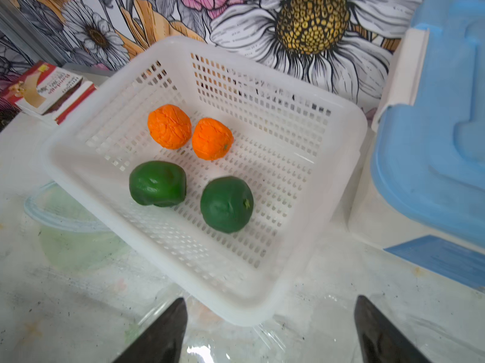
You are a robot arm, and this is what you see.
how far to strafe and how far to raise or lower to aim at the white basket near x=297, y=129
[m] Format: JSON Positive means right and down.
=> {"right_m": 0.042, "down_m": -0.022}
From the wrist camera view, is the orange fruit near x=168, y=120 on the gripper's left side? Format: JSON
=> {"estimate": true}
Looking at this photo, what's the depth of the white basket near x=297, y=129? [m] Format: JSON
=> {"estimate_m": 0.324}
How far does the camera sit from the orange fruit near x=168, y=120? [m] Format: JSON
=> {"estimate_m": 0.328}
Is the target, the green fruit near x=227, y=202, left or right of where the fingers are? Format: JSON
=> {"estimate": "left"}
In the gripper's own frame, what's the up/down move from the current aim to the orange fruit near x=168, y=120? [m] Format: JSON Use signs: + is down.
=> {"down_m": -0.034}
